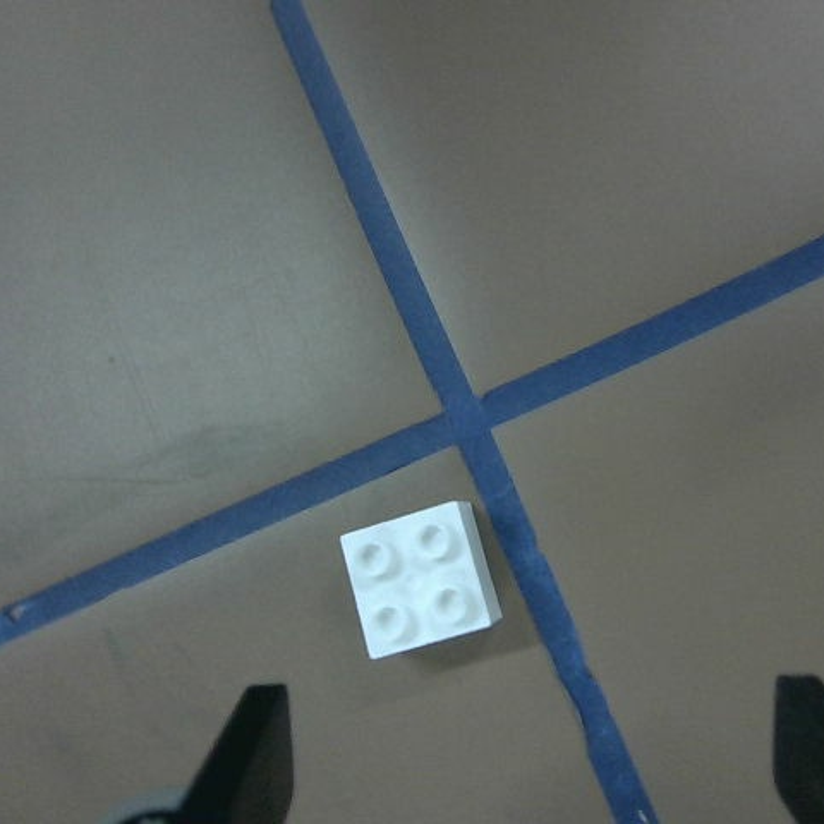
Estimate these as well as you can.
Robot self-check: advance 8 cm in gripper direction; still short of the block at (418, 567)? Nope.
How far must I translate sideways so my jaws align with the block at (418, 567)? Left 1.0 in.
